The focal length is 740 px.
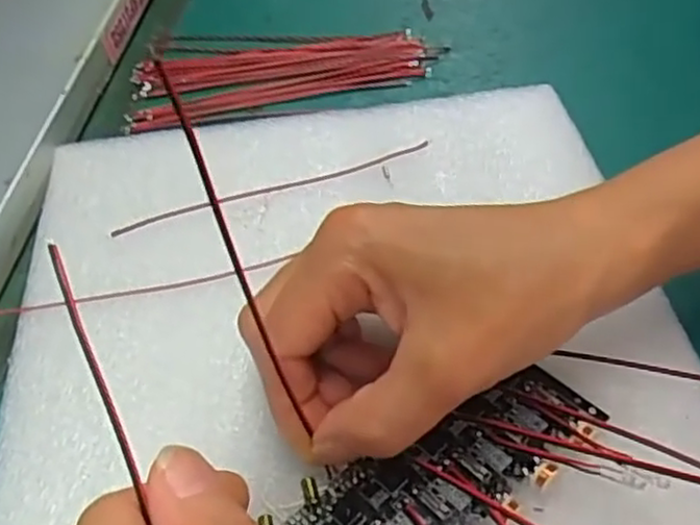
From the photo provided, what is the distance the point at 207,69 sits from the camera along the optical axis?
367 mm

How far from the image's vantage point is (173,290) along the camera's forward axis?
0.860 feet

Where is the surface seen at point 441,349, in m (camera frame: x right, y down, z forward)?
(0.022, 0.021, 0.180)

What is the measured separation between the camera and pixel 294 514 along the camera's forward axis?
0.203m

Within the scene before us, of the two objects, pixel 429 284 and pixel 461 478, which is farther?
pixel 461 478

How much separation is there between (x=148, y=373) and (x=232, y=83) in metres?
0.171

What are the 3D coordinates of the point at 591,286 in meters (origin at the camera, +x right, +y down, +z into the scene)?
(0.060, 0.006, 0.184)

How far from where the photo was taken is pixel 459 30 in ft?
1.265

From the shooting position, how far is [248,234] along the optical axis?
279mm

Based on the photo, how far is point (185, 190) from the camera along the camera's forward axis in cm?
29.4

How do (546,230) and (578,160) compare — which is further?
(578,160)

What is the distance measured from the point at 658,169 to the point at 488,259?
0.195 feet

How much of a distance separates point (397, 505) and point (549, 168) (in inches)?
5.99

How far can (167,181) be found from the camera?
0.983 ft

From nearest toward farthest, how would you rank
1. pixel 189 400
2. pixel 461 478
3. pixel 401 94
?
pixel 461 478, pixel 189 400, pixel 401 94

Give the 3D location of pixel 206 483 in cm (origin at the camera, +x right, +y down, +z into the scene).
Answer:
(-3.0, 4.6, 15.3)

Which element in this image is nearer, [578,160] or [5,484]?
[5,484]

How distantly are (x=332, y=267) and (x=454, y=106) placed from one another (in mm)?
162

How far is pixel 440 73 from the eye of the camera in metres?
0.358

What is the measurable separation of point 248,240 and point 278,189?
0.090 feet

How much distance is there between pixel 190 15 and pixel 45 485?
0.279 m

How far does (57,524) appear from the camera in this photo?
8.23 inches

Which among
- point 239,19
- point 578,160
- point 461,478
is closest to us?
point 461,478
